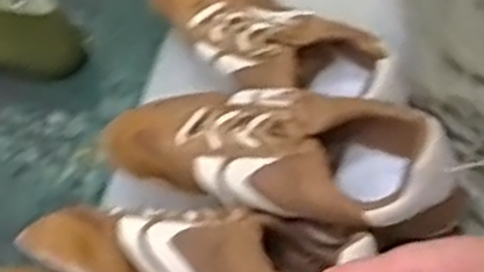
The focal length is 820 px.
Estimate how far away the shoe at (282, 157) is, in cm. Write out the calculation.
Opposite edges: (108, 125), (463, 209)
Physical size parallel to the image plane ≈ 26.4 cm
Size in the image = √((463 - 108)² + (209 - 125)²) = 365 px
Distance = focal length × physical size / size in the image = 820 × 26.4 / 365 = 59.3 cm
